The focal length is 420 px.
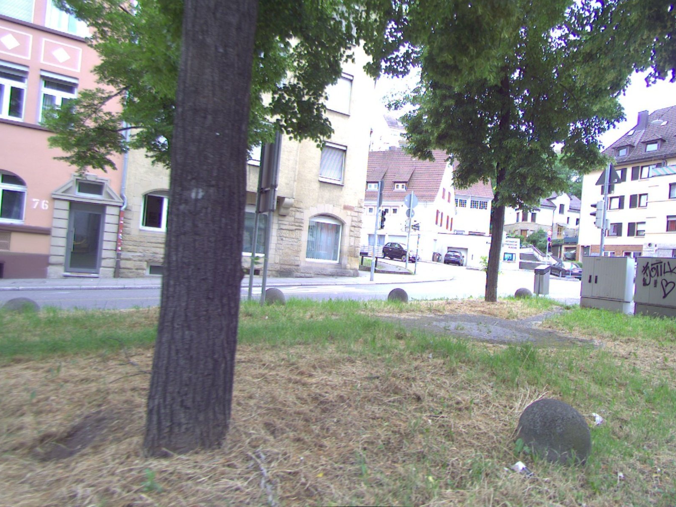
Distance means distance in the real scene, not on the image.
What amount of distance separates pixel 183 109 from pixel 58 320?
434cm

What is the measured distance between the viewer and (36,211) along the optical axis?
14.7 metres

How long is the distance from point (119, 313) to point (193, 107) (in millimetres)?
4516

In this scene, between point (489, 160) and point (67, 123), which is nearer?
point (67, 123)

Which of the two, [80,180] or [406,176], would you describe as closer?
[80,180]

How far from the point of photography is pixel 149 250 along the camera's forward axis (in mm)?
16167

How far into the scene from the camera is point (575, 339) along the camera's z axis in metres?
6.12

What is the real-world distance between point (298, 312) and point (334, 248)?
1351 centimetres

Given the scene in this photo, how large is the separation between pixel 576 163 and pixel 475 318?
151 inches

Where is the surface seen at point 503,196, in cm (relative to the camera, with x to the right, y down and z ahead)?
(354, -117, 868)

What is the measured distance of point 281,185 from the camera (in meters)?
17.5

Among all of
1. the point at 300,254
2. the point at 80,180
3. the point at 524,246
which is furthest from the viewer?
the point at 524,246

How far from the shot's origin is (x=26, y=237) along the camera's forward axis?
14627 millimetres

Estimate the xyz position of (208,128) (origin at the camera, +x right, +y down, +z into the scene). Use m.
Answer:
(-0.74, -0.70, 2.47)

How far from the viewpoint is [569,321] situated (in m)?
7.55

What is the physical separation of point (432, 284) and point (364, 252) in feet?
34.2

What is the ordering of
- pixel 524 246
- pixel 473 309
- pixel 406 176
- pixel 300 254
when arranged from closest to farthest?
pixel 473 309 < pixel 300 254 < pixel 406 176 < pixel 524 246

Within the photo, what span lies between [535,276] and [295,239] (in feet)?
33.6

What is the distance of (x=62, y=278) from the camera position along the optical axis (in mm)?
13838

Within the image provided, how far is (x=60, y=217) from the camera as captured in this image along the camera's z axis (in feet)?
49.0

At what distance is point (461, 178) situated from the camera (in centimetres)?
970

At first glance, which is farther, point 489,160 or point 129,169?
point 129,169

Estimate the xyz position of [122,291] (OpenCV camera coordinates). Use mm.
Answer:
(-5760, 982, 11570)
